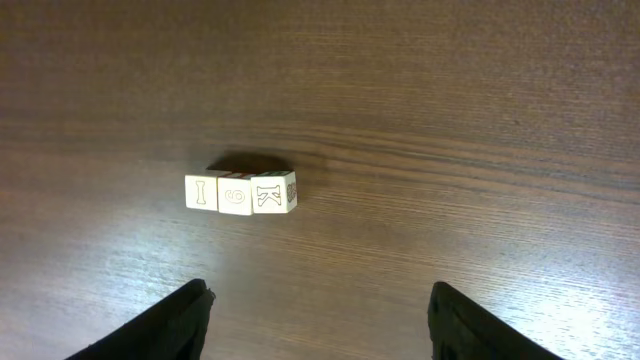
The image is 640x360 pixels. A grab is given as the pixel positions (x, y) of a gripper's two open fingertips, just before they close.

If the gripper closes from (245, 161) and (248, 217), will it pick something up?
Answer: Yes

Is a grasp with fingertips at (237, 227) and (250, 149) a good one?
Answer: Yes

